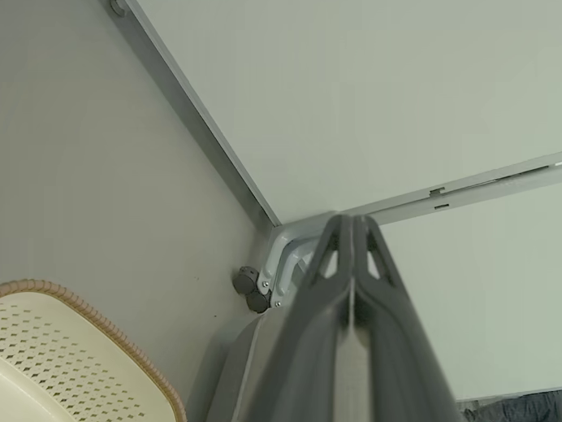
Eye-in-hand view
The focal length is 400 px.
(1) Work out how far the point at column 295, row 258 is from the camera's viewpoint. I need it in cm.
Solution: I'd estimate 103.5 centimetres.
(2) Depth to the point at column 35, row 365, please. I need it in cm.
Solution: Roughly 49.2 centimetres from the viewpoint.
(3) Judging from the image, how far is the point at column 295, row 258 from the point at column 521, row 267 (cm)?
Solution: It comes to 59.4 centimetres.
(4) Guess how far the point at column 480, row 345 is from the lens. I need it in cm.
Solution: Roughly 119.9 centimetres.
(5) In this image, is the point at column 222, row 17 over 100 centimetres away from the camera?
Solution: no
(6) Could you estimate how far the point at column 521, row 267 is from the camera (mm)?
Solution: 968 millimetres.
